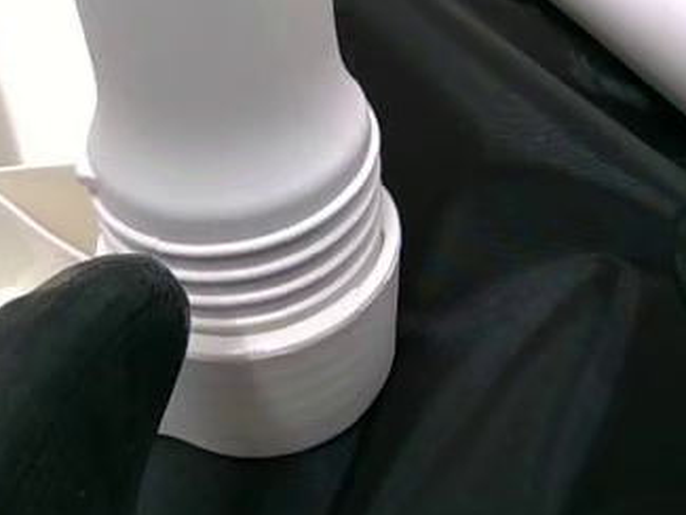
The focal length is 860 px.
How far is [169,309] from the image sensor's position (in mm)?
93

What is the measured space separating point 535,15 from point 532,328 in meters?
0.13

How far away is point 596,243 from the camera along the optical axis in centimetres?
17.1

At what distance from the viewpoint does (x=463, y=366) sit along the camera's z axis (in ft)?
0.50

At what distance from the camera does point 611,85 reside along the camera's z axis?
8.59 inches

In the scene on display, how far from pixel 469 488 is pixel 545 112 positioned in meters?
0.11

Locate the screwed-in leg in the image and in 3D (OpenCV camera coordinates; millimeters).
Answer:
(207, 60), at (-15, -23, 96)

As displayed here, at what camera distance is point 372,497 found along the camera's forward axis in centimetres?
13.5

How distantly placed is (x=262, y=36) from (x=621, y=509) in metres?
0.09

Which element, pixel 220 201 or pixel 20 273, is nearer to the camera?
pixel 220 201

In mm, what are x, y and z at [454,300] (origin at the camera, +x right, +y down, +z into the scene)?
(21, 8, 162)

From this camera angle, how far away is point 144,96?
0.331ft

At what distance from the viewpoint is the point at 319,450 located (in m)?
0.14

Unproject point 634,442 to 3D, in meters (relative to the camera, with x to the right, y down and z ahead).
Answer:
(0.047, 0.029, 0.140)

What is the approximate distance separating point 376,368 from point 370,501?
2.0 centimetres

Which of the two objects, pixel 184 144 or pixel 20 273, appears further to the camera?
pixel 20 273

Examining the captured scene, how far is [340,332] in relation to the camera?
0.408 ft

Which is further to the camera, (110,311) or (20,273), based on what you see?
(20,273)
